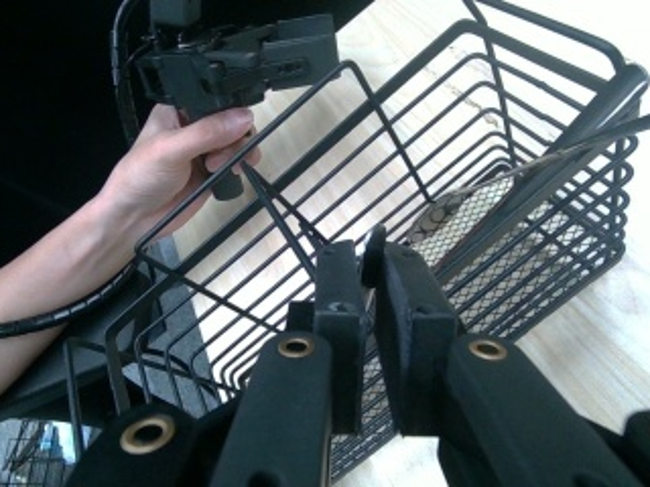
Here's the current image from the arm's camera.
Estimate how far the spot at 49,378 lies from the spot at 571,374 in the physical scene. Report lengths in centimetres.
The distance from the spot at 571,374 to the spot at 49,378 is 34.9 centimetres.
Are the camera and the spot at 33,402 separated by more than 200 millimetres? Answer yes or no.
yes
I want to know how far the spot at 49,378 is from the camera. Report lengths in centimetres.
The camera is separated from the spot at 49,378 by 32.8 centimetres.
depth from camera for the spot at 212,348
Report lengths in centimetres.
The estimated depth of the spot at 212,348 from the camera is 32.4 centimetres.
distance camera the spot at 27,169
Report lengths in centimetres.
Along the camera's viewing axis, the spot at 27,169 is 107.7 centimetres out.
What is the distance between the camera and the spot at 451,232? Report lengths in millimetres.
Relative to the camera, the spot at 451,232 sits at a depth of 271 millimetres.
